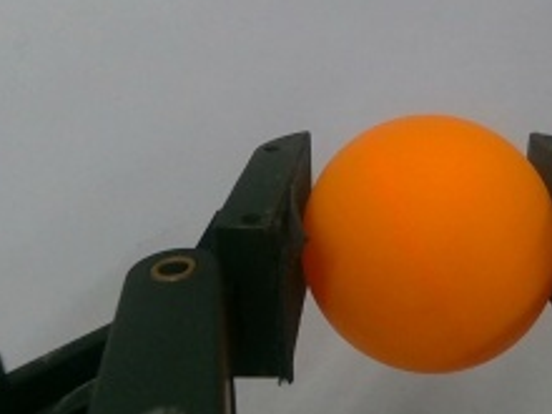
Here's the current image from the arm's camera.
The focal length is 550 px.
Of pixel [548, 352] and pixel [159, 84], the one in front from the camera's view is pixel [548, 352].
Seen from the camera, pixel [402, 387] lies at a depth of 0.147 m.
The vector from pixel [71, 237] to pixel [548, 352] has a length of 0.148 m.
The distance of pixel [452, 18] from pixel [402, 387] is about 0.153 m.
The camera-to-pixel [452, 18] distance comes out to 0.219 m.
